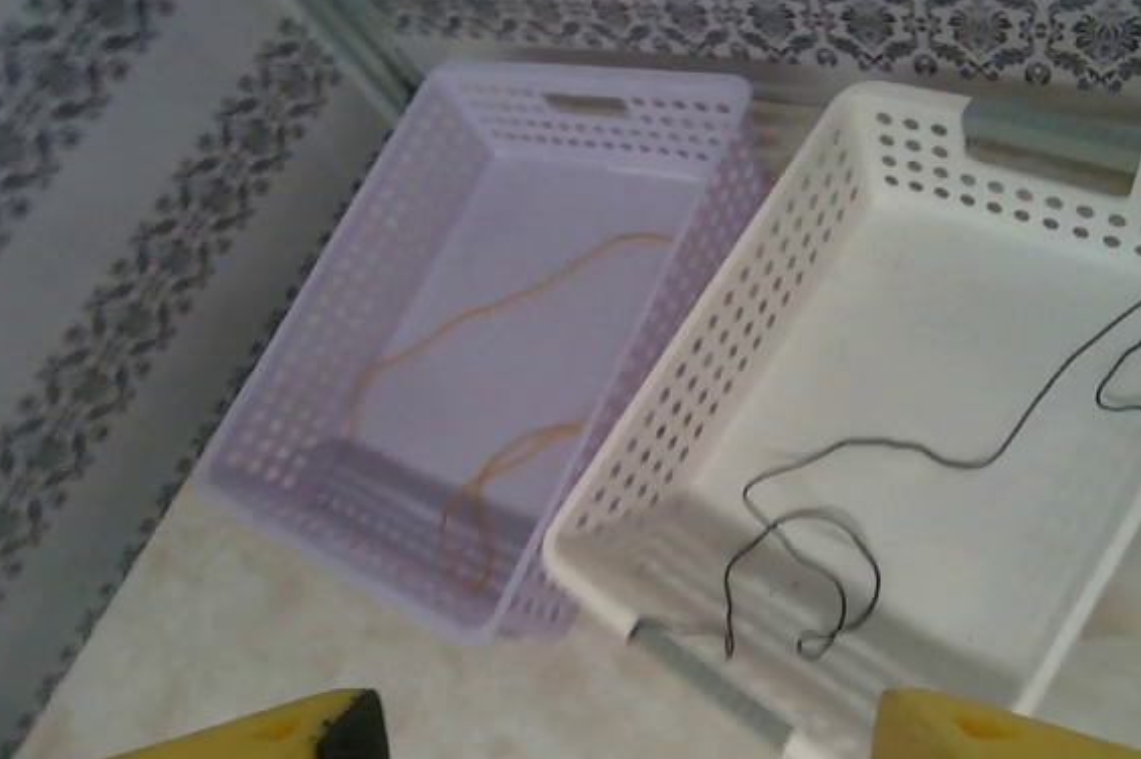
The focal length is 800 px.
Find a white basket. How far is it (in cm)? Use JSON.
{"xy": [913, 283], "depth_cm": 43.7}
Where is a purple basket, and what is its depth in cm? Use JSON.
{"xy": [513, 168], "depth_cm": 60.5}
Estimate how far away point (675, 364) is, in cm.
39.1
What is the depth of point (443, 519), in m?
0.51
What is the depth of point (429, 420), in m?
0.54
